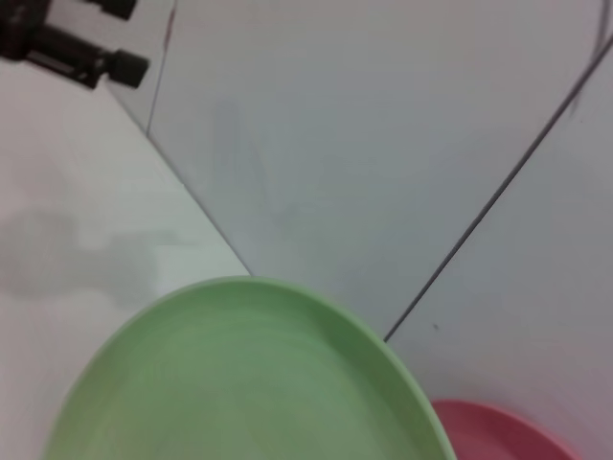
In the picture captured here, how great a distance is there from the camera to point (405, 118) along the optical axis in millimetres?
414

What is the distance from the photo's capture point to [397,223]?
44.4 centimetres

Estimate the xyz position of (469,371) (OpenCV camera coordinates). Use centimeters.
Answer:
(11.4, 10.2, 42.6)

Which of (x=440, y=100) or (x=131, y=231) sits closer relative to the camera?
(x=440, y=100)

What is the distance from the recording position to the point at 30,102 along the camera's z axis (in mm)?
681

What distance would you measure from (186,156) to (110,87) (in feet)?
0.603

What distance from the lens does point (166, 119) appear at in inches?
26.32

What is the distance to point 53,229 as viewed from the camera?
55.3 centimetres

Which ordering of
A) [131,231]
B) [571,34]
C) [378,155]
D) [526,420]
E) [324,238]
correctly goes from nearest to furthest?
1. [571,34]
2. [526,420]
3. [378,155]
4. [324,238]
5. [131,231]

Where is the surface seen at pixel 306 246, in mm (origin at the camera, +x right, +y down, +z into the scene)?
(-6, 14, 533)

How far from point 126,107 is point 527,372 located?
0.569 metres

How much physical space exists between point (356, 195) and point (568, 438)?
0.227 m

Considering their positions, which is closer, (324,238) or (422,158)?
(422,158)

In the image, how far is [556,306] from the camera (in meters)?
0.364

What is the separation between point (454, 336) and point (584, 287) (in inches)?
4.27

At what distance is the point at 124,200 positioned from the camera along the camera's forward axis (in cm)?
61.9

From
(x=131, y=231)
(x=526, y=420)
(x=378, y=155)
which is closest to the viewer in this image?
(x=526, y=420)

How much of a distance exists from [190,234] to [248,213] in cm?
7.5

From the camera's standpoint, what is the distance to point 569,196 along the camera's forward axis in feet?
1.122

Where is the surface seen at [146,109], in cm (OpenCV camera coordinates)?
(-20.0, -14.6, 69.9)

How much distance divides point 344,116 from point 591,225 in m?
0.202

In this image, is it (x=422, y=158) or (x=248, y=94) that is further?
(x=248, y=94)

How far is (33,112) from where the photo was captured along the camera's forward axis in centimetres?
67.0
